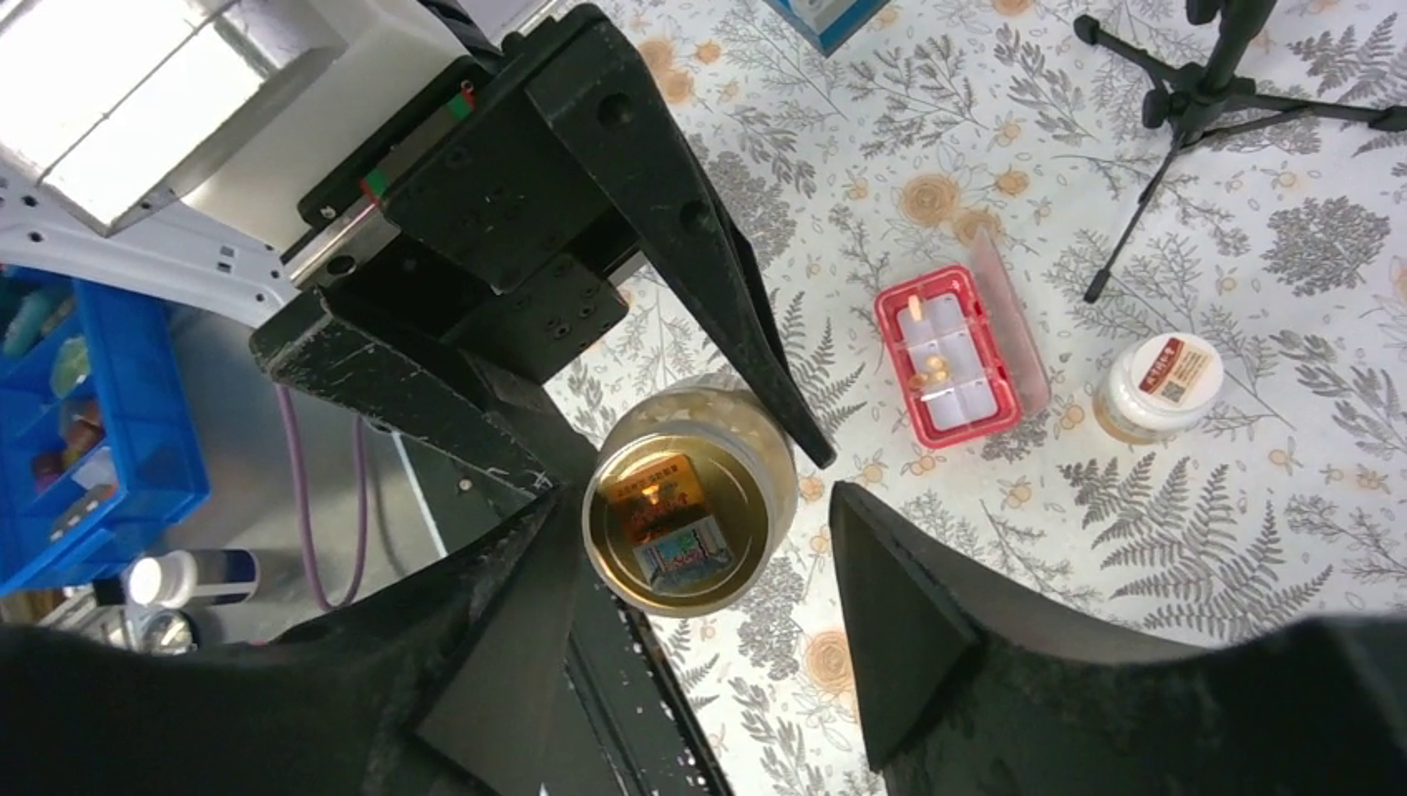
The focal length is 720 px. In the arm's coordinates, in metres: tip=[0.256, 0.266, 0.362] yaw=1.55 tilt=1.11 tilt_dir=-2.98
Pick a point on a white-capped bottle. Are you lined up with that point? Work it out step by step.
White-capped bottle: at (1163, 387)
Where the gripper would land if lowered straight down: (706, 494)
Gap right in the image ≈ 0.139 m
Gap up in the image ≈ 0.064 m
Image right, in the arm's axes = (cos(yaw), sin(yaw)) = (cos(1.55), sin(1.55)) = (0.021, 1.000)
Image up, in the arm's axes = (-sin(yaw), cos(yaw)) = (-1.000, 0.021)
Move = gap right * image right + gap up * image up = 0.139 * (0.021, 1.000) + 0.064 * (-1.000, 0.021) = (-0.061, 0.140) m
Goal = tip + move = (0.256, 0.266) + (-0.061, 0.140) = (0.195, 0.406) m
Distance to move = sqrt((-0.061)^2 + 0.140^2) = 0.153 m
Lined up (within 0.02 m)? 0.153 >= 0.02, so no
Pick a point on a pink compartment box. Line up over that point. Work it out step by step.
Pink compartment box: at (949, 357)
Where the gripper would land if lowered straight down: (706, 494)
Gap right in the image ≈ 0.037 m
Gap up in the image ≈ 0.115 m
Image right, in the arm's axes = (cos(yaw), sin(yaw)) = (cos(1.55), sin(1.55)) = (0.021, 1.000)
Image up, in the arm's axes = (-sin(yaw), cos(yaw)) = (-1.000, 0.021)
Move = gap right * image right + gap up * image up = 0.037 * (0.021, 1.000) + 0.115 * (-1.000, 0.021) = (-0.114, 0.039) m
Goal = tip + move = (0.256, 0.266) + (-0.114, 0.039) = (0.142, 0.305) m
Distance to move = sqrt((-0.114)^2 + 0.039^2) = 0.120 m
Lined up before the move (within 0.02 m)? 0.120 >= 0.02, so no
